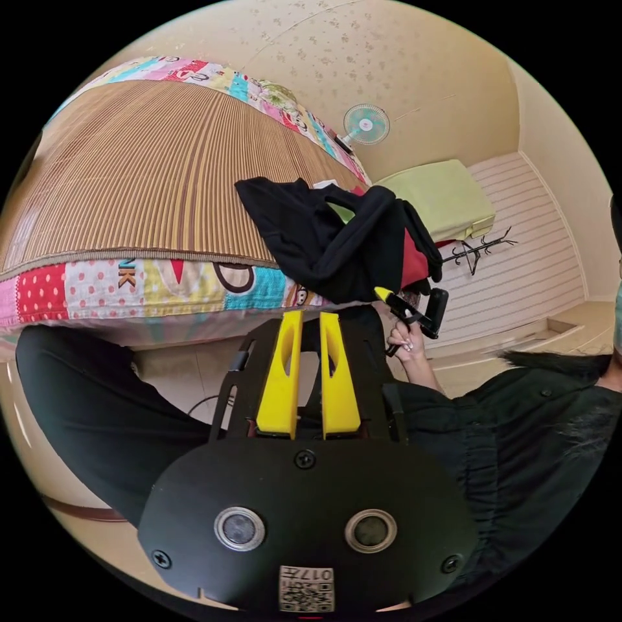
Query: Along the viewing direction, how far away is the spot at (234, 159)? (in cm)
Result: 32.8 cm
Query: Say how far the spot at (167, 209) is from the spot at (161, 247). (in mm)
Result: 76 mm
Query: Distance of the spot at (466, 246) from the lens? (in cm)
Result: 172.0 cm
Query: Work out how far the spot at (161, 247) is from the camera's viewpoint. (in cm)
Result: 18.7 cm
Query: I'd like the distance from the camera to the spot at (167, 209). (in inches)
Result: 7.8 in
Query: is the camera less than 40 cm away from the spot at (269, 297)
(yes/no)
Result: yes
